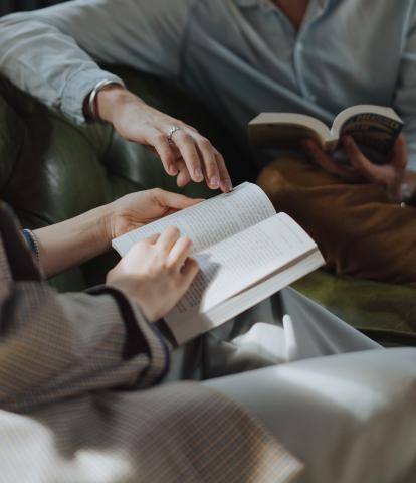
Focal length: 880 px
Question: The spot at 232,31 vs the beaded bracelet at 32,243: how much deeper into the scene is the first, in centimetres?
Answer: roughly 32.2 cm

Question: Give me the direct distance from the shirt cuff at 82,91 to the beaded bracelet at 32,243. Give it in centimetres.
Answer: roughly 26.9 cm

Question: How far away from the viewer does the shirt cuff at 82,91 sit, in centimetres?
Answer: roughly 124.0 cm

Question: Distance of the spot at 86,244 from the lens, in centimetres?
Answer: roughly 112.3 cm

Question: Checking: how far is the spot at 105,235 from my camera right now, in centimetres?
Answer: roughly 113.5 cm

